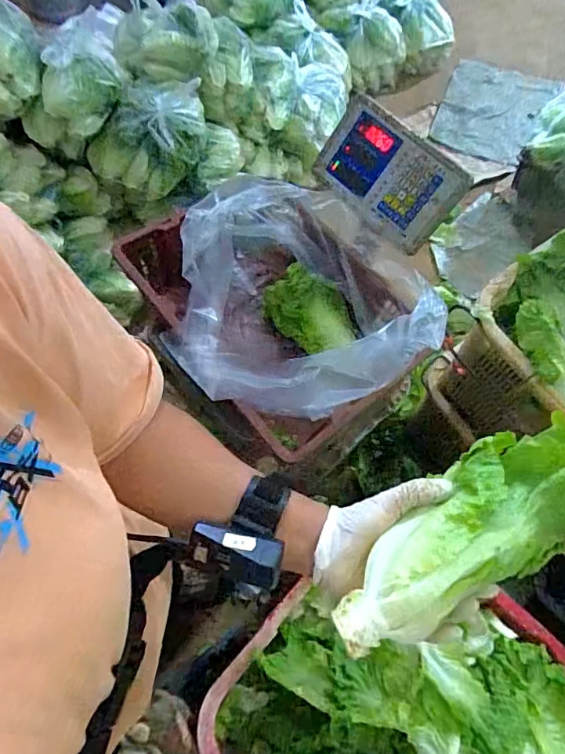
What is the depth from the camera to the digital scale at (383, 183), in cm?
76.0
